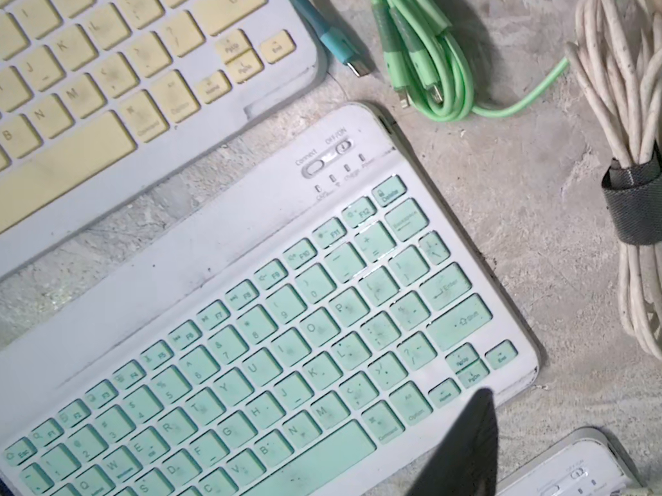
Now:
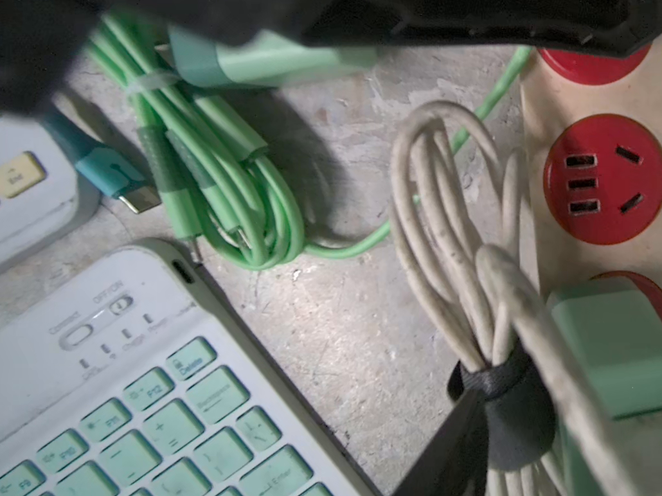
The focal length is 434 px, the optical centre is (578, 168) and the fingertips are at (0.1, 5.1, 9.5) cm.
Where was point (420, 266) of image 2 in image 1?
[594, 85]
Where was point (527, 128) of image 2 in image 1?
[656, 6]
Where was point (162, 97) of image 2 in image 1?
out of view
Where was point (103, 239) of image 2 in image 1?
[328, 100]
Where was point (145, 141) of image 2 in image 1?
[374, 17]
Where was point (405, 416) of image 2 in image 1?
[538, 250]
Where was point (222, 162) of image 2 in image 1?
[424, 34]
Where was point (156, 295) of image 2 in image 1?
[368, 140]
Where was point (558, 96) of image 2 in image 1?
out of view
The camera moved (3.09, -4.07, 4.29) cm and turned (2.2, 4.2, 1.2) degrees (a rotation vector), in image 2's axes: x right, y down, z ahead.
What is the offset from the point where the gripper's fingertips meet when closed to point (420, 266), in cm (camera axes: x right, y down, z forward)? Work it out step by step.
In image 1: (594, 85)
Lens distortion: small, but non-square pixels can throw off triangulation
Depth by eye: about 10.4 cm
Right of the camera = (x - centre x) * depth / focal length = (420 - 578) * 10.4 / 434 = -3.8 cm
Down from the camera = (y - centre y) * depth / focal length = (266 - 168) * 10.4 / 434 = 2.3 cm
From the fingertips = (right, down, depth) - fingertips = (-3.8, 2.3, 10.4) - (0.1, 5.1, 9.5) = (-3.9, -2.8, 0.9) cm
If I closed now, would that point be between the fingertips? no
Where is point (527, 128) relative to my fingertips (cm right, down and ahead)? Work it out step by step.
In image 1: (656, 6)
Lens distortion: small, but non-square pixels can throw off triangulation
Depth by eye: about 12.7 cm
Right of the camera = (x - centre x) * depth / focal length = (527 - 578) * 12.7 / 434 = -1.5 cm
Down from the camera = (y - centre y) * depth / focal length = (128 - 168) * 12.7 / 434 = -1.2 cm
From the fingertips = (right, down, depth) - fingertips = (-1.5, -1.2, 12.7) - (0.1, 5.1, 9.5) = (-1.6, -6.3, 3.2) cm
If I closed now, would that point be between the fingertips? no
